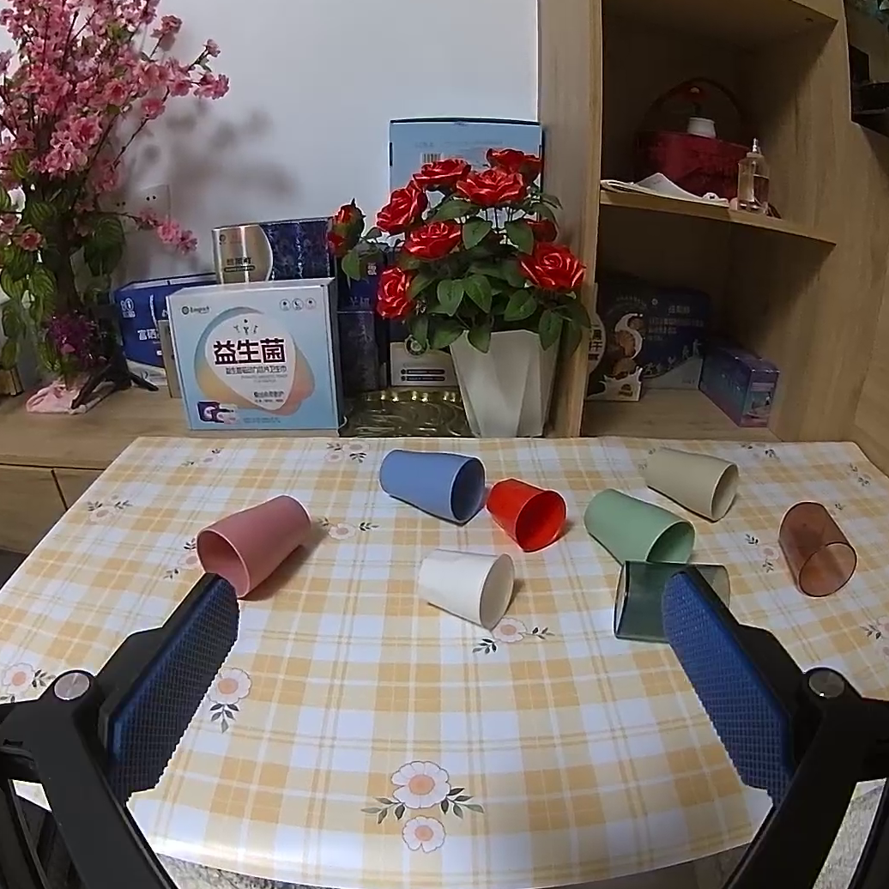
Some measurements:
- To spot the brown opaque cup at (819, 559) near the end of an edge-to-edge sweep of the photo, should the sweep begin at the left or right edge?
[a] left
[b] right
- [a] left
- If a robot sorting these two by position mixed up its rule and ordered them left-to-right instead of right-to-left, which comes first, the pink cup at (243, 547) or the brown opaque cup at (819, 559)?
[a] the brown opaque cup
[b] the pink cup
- [b] the pink cup
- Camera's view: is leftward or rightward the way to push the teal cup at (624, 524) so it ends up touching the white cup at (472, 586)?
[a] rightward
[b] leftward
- [b] leftward
